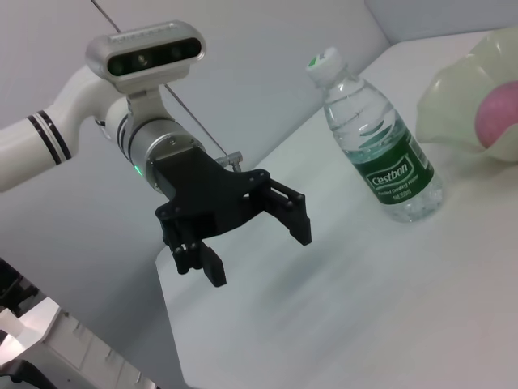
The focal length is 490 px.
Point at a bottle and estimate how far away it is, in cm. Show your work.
Position in the image: (371, 133)
Edge pixels: (317, 56), (428, 214)
Span in pixels = sqrt((428 - 317)**2 + (214 - 56)**2) = 193 px
Physical span ~ 17.8 cm
Depth = focal length * physical span / span in pixels = 490 * 17.8 / 193 = 45.2 cm
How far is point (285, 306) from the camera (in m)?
0.499
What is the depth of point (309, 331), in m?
0.446
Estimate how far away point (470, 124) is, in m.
0.506
